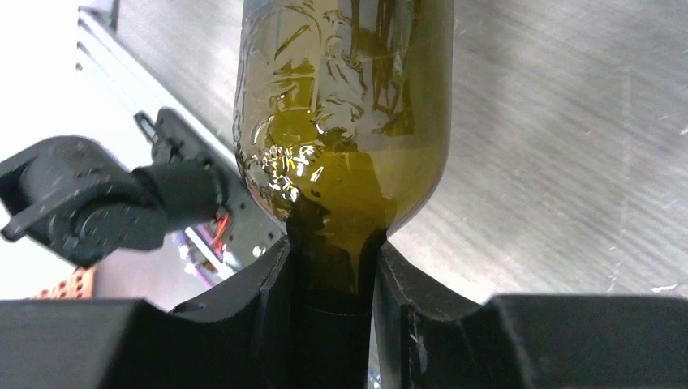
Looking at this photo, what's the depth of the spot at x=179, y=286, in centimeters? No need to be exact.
around 43 cm
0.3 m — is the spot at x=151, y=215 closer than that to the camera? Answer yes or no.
yes
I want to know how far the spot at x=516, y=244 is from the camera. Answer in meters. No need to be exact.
around 0.19 m
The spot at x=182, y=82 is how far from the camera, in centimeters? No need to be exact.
around 34 cm
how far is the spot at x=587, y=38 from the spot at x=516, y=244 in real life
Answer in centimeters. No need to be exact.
around 11 cm
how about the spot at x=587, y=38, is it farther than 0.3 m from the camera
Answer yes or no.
no
